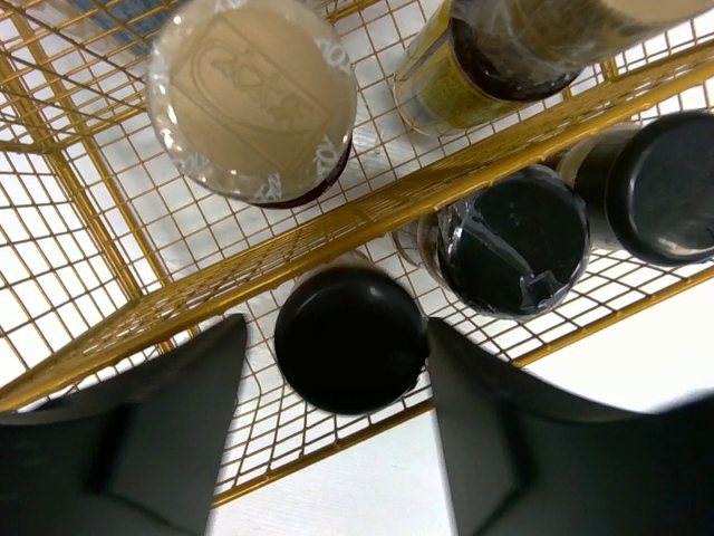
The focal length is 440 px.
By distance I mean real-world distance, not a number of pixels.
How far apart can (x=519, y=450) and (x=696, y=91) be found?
0.28 m

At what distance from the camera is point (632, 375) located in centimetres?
28.7

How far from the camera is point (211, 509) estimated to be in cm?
11.4

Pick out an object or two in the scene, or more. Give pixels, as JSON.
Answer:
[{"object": "gold wire rack", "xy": [100, 223]}]

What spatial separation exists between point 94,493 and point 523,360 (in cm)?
12.9

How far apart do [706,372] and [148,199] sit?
1.216 ft

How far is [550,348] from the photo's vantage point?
0.483 feet

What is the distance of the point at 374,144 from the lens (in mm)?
239

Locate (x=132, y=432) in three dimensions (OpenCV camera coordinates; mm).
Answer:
(-37, 27, 73)

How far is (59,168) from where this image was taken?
0.20 m

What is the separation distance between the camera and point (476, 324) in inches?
10.52

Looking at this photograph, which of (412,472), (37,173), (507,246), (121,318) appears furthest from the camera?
(412,472)

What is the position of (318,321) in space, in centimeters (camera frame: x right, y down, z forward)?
(-0.9, 1.2, 11.2)

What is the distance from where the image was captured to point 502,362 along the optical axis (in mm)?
101

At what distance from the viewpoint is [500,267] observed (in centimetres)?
11.4

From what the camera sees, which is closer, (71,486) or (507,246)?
(71,486)

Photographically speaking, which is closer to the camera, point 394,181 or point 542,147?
point 542,147

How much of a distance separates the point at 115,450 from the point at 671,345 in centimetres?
33.0
